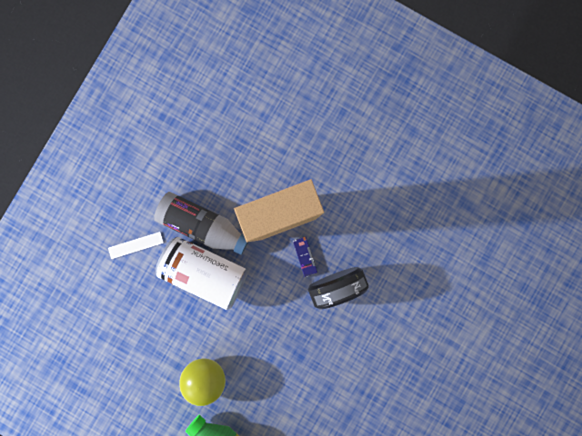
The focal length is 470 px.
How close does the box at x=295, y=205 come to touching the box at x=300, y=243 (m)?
0.018

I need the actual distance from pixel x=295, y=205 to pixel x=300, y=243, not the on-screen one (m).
0.220

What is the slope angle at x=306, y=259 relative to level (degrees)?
0

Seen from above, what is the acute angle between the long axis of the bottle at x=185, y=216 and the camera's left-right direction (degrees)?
25

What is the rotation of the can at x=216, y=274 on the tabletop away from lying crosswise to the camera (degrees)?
25

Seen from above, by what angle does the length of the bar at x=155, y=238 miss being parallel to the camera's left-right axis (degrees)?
17

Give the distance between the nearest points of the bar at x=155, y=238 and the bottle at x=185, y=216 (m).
0.020

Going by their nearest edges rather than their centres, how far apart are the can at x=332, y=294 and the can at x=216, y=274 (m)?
0.092

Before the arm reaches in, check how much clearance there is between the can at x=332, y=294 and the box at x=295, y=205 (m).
0.088

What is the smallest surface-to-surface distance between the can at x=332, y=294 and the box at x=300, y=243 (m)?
0.010

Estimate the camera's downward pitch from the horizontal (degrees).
88

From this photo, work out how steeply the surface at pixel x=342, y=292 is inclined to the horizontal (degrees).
1

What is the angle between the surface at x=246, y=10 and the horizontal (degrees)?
0

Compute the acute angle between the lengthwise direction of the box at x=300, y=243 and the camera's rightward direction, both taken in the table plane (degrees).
72

